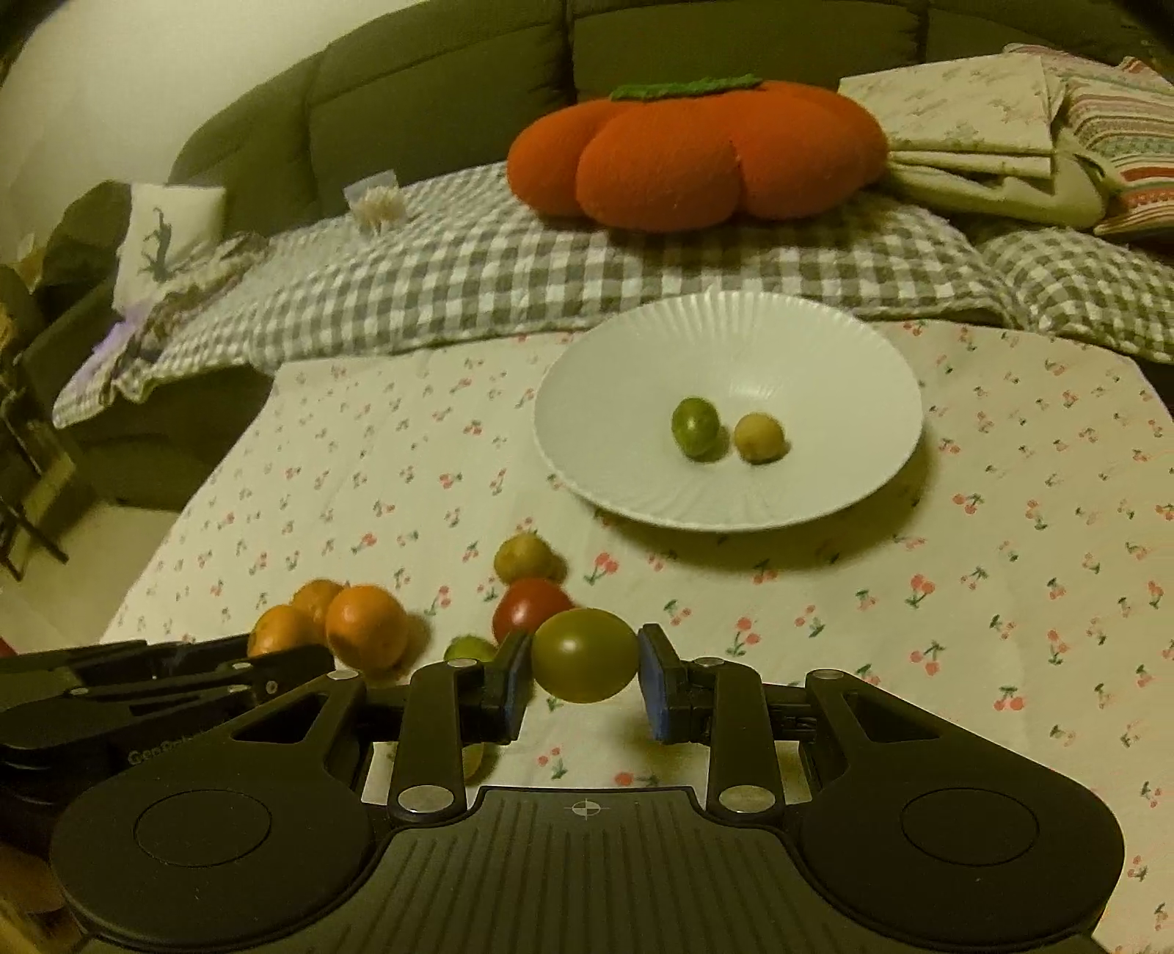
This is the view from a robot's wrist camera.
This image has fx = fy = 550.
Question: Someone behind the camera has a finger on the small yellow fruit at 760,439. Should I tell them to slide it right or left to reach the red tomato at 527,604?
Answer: left

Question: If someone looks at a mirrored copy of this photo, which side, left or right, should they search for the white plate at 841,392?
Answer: left

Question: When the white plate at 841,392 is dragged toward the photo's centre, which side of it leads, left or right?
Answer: left

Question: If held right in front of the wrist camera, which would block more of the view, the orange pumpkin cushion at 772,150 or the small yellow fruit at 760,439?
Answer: the orange pumpkin cushion

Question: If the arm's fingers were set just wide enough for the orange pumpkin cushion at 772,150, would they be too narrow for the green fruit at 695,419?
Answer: no

